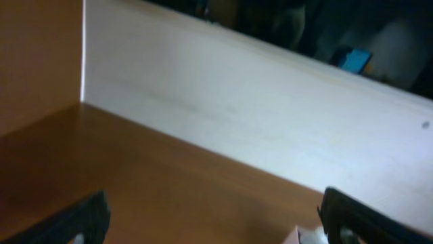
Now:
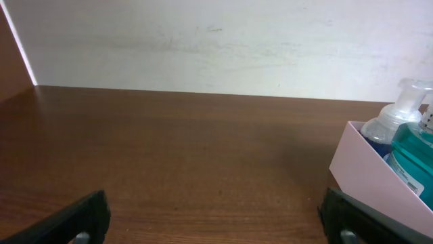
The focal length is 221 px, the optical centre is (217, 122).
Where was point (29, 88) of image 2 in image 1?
[76, 103]
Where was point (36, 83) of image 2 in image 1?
[82, 100]
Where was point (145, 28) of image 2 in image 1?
[181, 91]
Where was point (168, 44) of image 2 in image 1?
[194, 108]
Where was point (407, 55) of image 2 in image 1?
[371, 175]
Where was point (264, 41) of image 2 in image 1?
[266, 130]
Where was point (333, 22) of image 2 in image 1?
[321, 133]
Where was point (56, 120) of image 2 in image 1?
[94, 145]
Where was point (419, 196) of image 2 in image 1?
out of view
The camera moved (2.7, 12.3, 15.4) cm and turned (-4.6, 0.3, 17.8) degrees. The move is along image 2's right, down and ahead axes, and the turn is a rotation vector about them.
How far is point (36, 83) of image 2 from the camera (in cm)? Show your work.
In image 1: (82, 100)
Lens distortion: small
With the camera's turn undone = (82, 100) rotated by (4.6, -0.3, -17.8) degrees = (77, 125)
Parallax in y = 125 − 83 = 42 px
Pixels from centre = 125 − 122 = 3 px
Depth = (focal length × move down − pixels from centre × move ahead) / parallax = (221 × 12.3 − 3 × 15.4) / 42 = (2718.3 − 46.2) / 42 = 2672.1 / 42 = 63.6 cm
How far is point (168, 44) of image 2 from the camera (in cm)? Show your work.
In image 1: (194, 108)
Lens distortion: small
With the camera's turn undone = (194, 108) rotated by (4.6, -0.3, -17.8) degrees = (187, 98)
Parallax in y = 98 − 44 = 54 px
Pixels from centre = 98 − 122 = -24 px
Depth = (focal length × move down − pixels from centre × move ahead) / parallax = (221 × 12.3 − (-24) × 15.4) / 54 = (2718.3 − (-369.6)) / 54 = 3087.9 / 54 = 57.2 cm
